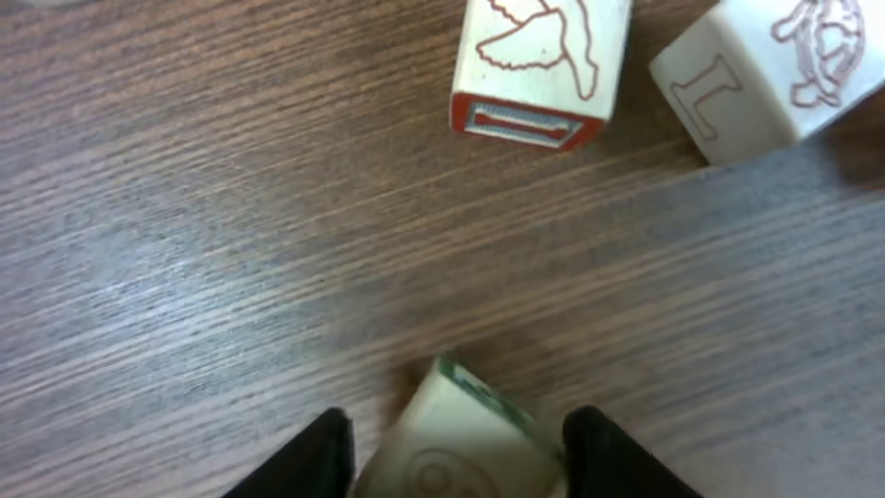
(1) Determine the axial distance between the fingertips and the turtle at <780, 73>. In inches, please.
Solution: About 0.9 in.
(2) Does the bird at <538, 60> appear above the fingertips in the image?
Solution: Yes.
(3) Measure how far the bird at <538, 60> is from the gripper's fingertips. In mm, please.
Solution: About 72 mm.
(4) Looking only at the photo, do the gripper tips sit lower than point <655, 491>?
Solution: No.
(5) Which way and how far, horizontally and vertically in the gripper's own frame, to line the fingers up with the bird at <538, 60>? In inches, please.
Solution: Right 0.5 in / up 2.7 in.
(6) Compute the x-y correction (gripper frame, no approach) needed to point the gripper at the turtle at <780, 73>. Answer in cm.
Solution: Right 5.9 cm / up 6.6 cm.
